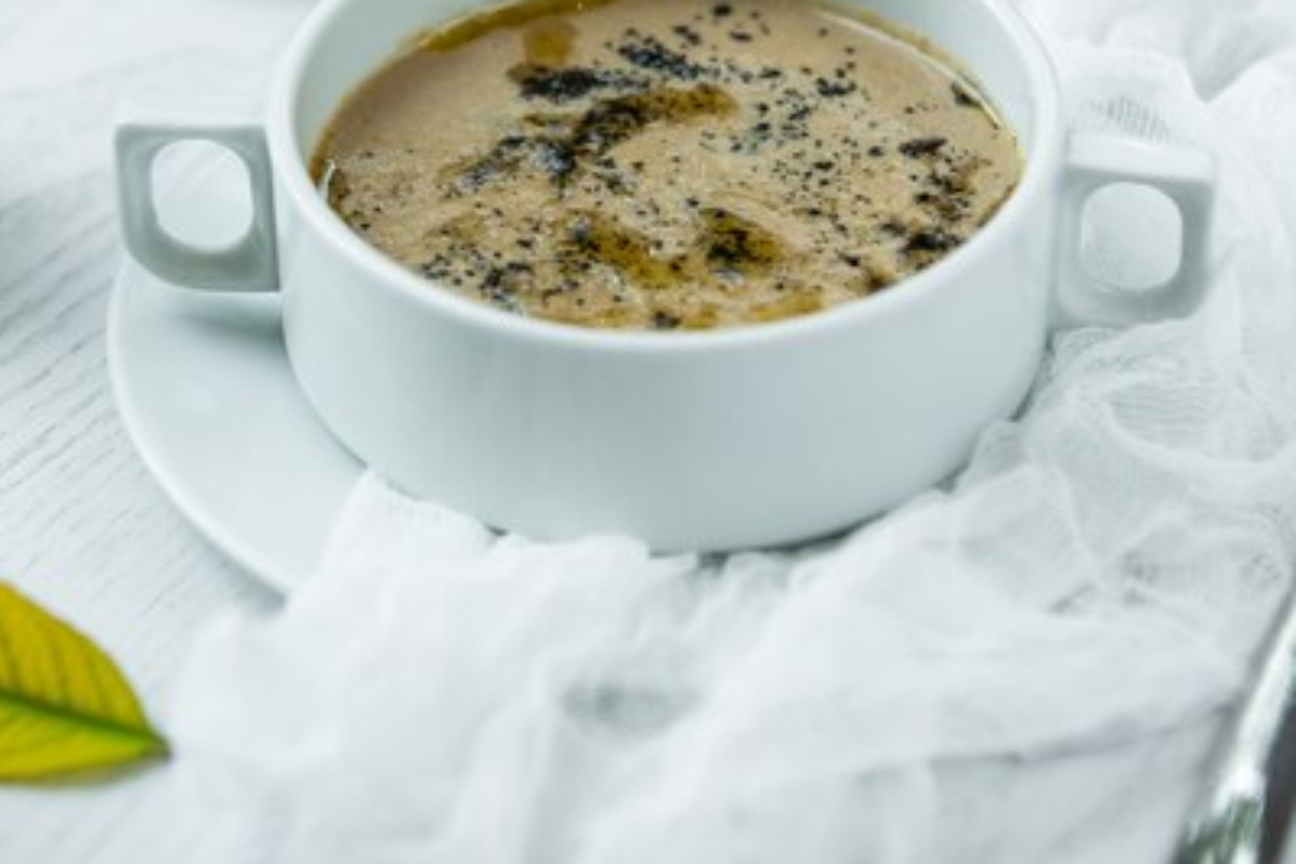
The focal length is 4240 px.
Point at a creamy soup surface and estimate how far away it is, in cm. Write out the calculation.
Position in the image: (664, 157)
Edges: (313, 164), (1015, 157)
Apparent size = sqrt((1015 - 313)**2 + (164 - 157)**2) = 702 px
Actual size ~ 10.4 cm
Depth = focal length * actual size / apparent size = 4240 * 10.4 / 702 = 62.8 cm
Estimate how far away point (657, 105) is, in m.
0.639
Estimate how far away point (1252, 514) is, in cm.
59.8
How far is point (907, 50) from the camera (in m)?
0.646
